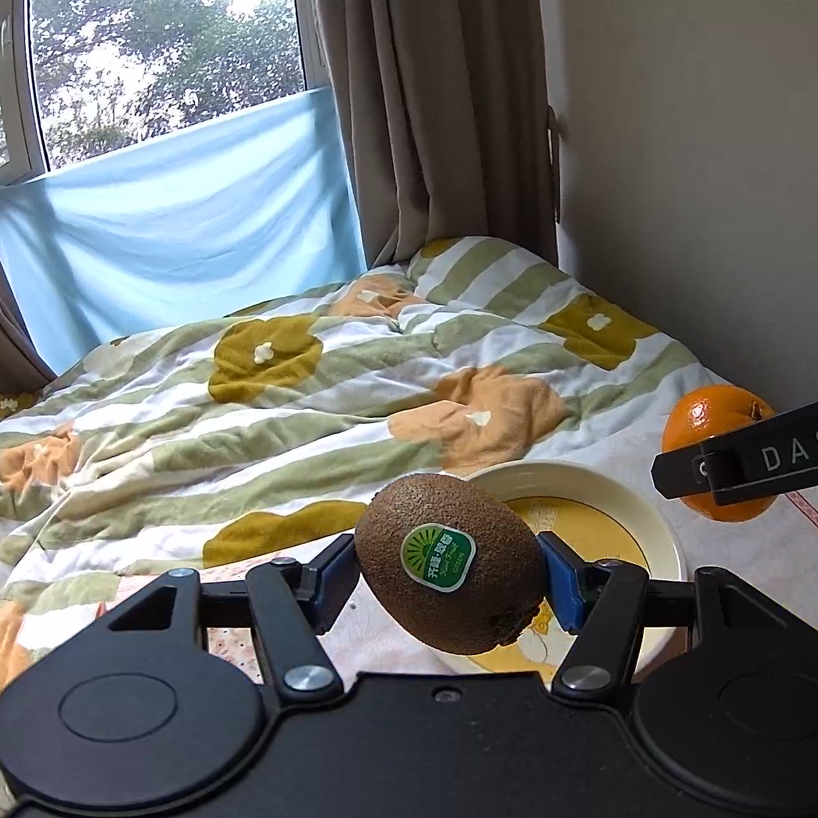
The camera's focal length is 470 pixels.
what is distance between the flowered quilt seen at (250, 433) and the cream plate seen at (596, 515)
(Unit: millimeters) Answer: 612
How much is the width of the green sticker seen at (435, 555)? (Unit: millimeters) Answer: 19
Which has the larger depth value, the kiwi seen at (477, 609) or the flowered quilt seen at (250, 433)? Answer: flowered quilt
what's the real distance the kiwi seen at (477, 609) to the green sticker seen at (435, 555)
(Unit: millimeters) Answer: 19
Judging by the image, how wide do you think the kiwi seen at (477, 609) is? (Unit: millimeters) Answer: 58
